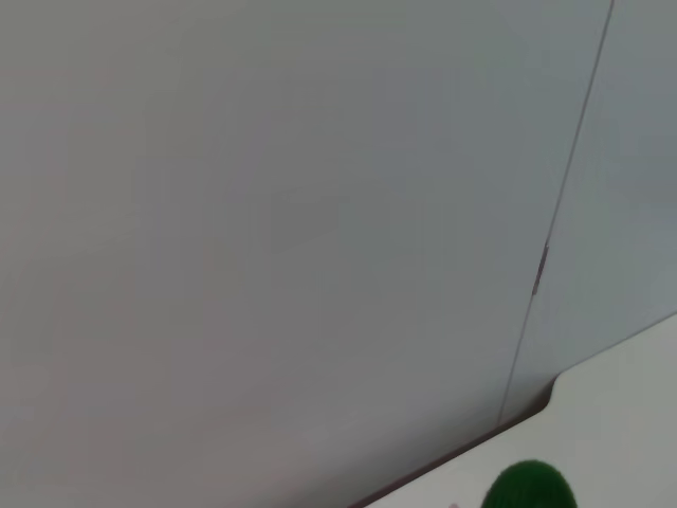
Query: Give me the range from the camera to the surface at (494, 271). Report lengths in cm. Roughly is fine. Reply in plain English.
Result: The surface at (494, 271) has a depth from the camera of 45 cm.
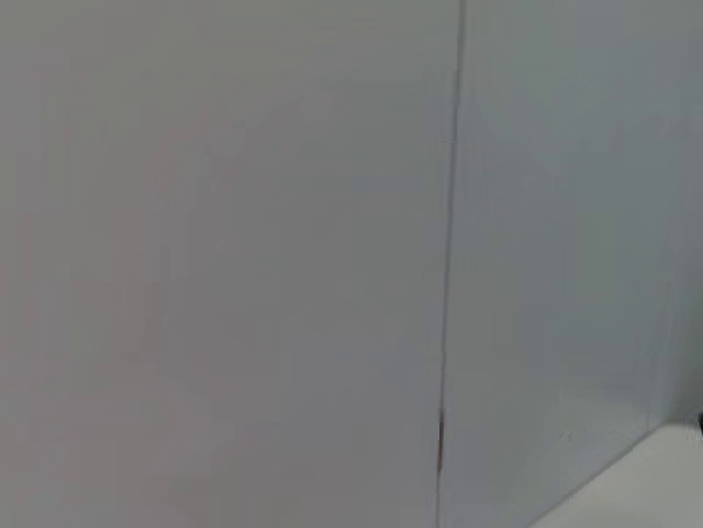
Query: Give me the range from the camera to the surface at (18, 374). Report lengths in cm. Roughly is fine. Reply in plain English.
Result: The surface at (18, 374) has a depth from the camera of 28 cm.
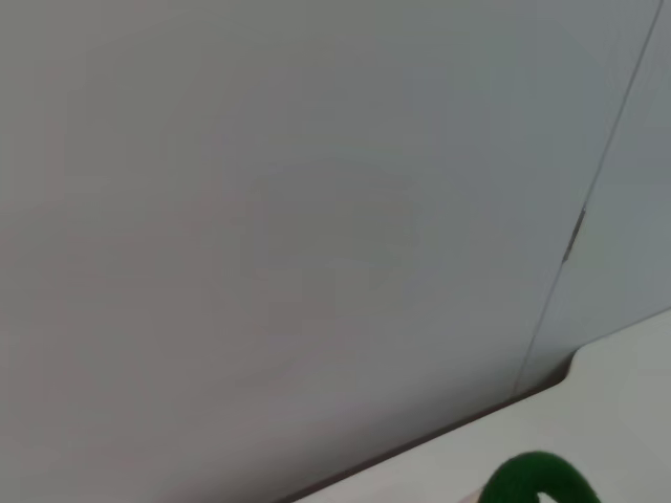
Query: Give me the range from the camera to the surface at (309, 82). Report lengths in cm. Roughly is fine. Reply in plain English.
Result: The surface at (309, 82) has a depth from the camera of 28 cm.
